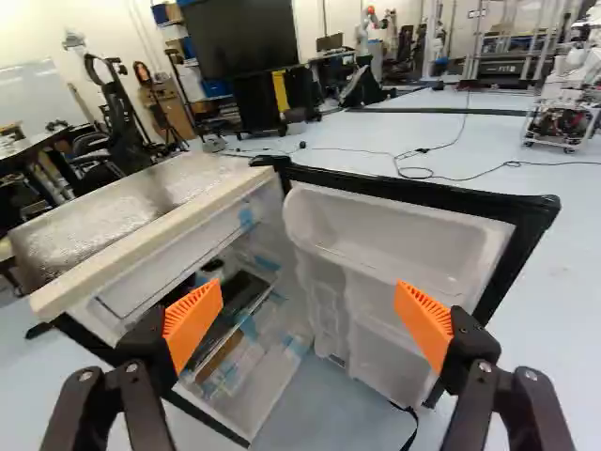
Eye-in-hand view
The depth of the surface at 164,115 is 4.040 metres.
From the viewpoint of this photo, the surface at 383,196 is 0.384 metres away.
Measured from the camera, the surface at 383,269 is 0.435 metres away.
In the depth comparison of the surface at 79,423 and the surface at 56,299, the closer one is the surface at 79,423.
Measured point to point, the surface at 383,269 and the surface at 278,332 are 0.660 metres apart.
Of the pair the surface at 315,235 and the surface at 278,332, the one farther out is the surface at 278,332.
